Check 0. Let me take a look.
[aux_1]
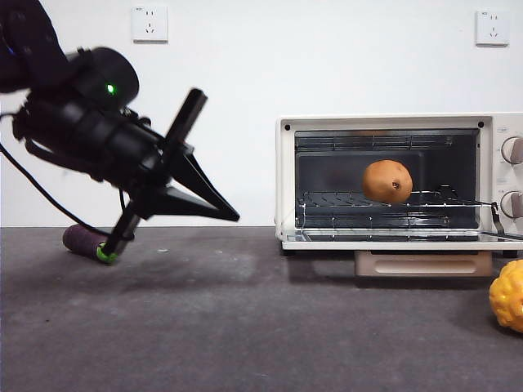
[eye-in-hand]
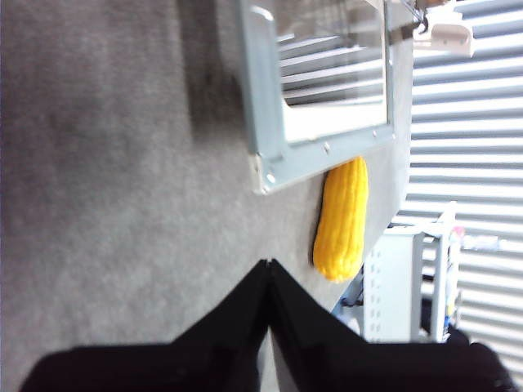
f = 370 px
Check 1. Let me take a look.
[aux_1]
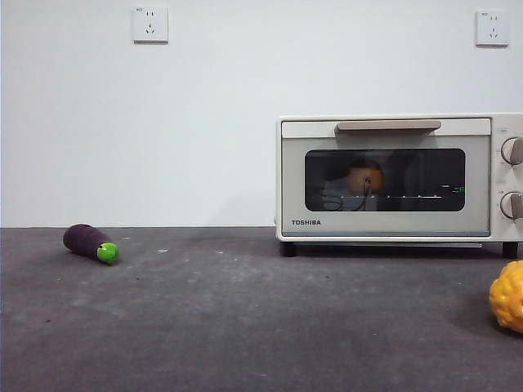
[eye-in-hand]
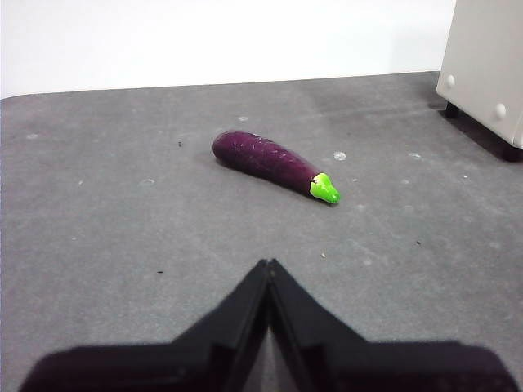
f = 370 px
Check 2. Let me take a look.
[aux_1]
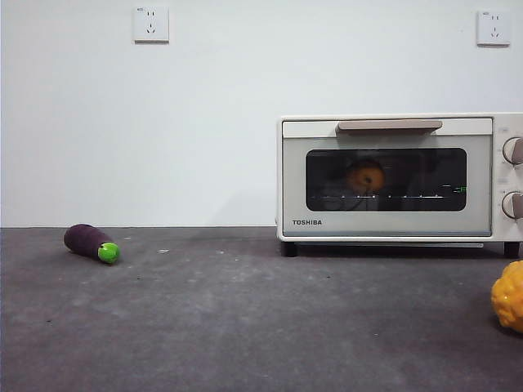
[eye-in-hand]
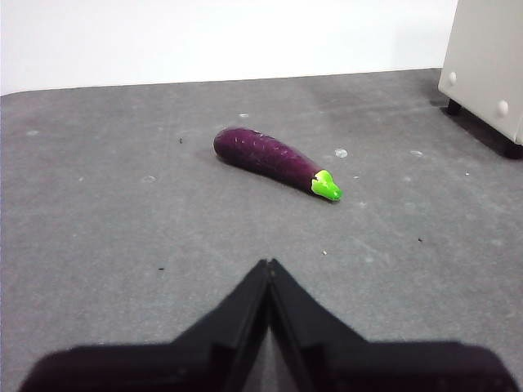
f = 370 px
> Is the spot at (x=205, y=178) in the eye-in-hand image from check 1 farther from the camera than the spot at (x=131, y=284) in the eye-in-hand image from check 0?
yes
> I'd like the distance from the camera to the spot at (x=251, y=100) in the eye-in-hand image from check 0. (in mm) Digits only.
169
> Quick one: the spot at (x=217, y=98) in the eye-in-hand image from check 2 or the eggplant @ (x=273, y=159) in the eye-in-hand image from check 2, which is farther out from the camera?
spot at (x=217, y=98) in the eye-in-hand image from check 2
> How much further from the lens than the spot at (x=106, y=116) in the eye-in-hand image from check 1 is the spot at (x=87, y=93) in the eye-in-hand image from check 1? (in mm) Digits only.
97
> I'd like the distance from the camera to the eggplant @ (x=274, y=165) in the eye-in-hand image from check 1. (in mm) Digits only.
387
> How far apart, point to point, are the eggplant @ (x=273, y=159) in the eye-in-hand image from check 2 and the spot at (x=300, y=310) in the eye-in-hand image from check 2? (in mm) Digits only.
303
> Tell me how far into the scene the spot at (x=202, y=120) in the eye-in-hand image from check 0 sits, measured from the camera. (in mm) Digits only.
208
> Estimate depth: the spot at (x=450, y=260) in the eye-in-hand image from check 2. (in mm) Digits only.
295
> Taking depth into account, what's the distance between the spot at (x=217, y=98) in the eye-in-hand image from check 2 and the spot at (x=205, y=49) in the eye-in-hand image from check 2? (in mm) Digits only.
110
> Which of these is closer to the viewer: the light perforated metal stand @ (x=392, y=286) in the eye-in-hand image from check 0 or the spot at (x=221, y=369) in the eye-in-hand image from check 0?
spot at (x=221, y=369) in the eye-in-hand image from check 0
